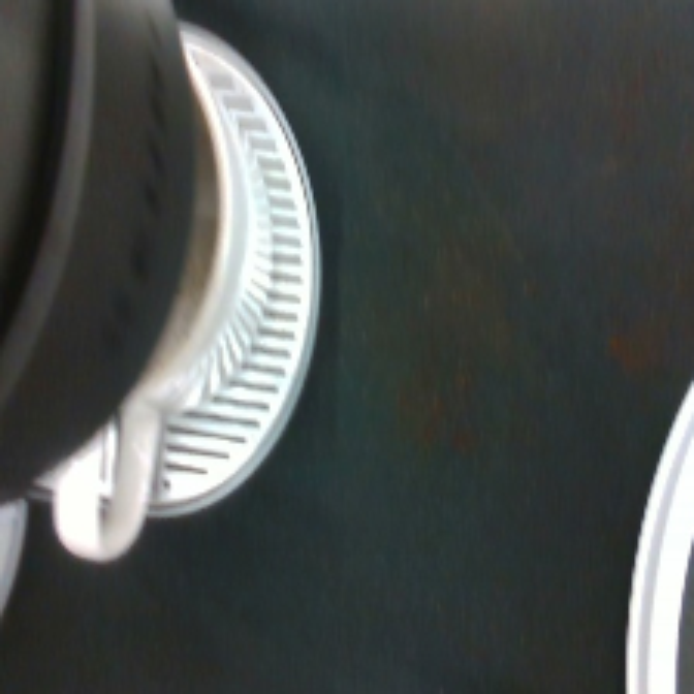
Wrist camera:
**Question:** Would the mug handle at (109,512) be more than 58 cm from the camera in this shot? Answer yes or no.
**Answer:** No.

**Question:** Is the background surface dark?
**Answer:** Yes, it's dark.

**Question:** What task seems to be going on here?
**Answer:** It's not clear from this one view, though the camera is close to what may be a cup on a round slotted dish.

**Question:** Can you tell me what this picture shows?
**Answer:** A close, blurry view of a dark rounded object in front of a pale round piece with slot-like markings and a white looped handle, all against a dark surface, with a white curved rim at the right edge.

